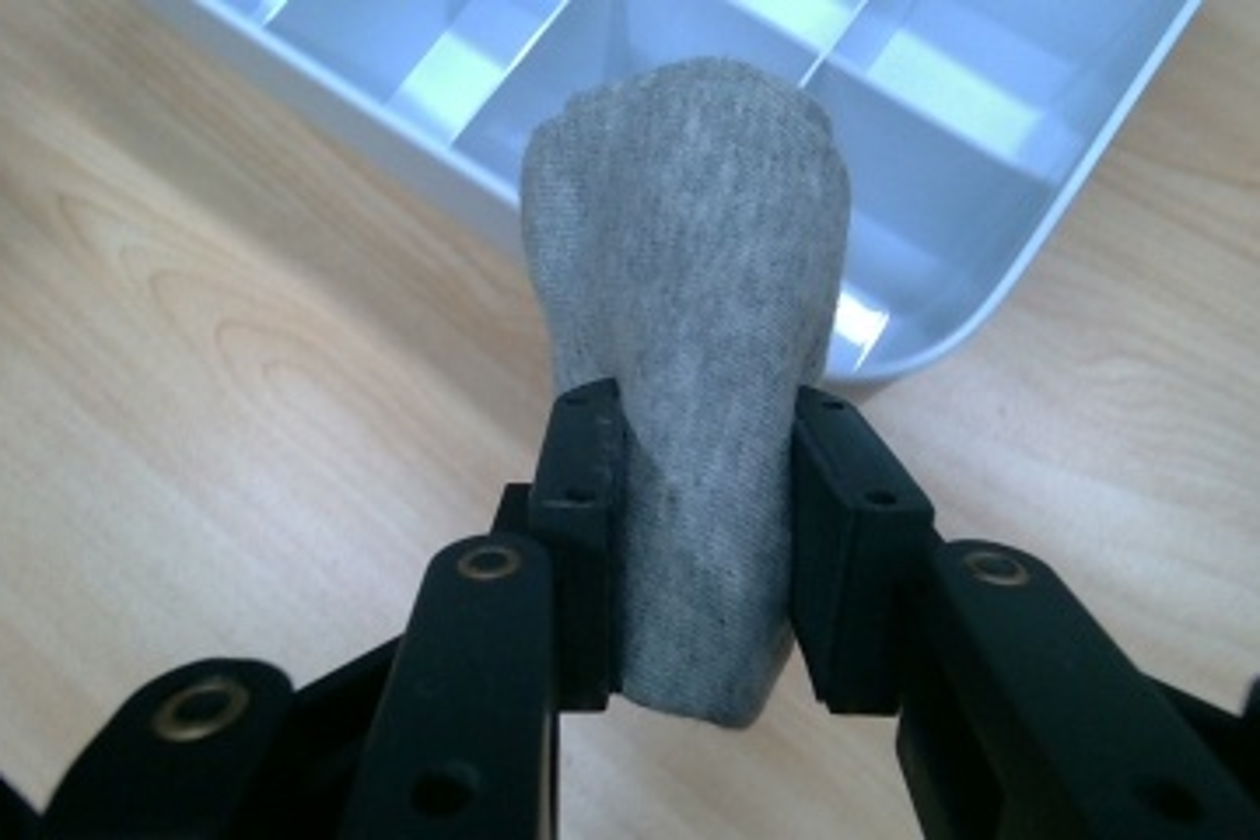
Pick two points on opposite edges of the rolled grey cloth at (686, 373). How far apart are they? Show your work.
Physical size ~ 7.5 cm
Endpoints: (686, 61), (686, 715)
Apparent size = 715 - 61 = 654 px
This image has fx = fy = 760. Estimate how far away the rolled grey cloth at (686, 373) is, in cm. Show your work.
Distance from the camera = focal length * physical size / apparent size = 760 * 7.5 / 654 = 8.7 cm
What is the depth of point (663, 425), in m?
0.086
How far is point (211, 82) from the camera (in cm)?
25.6
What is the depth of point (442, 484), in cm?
22.6
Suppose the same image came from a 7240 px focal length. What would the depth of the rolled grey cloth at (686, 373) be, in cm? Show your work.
Distance from the camera = focal length * physical size / apparent size = 7240 * 7.5 / 654 = 83.0 cm
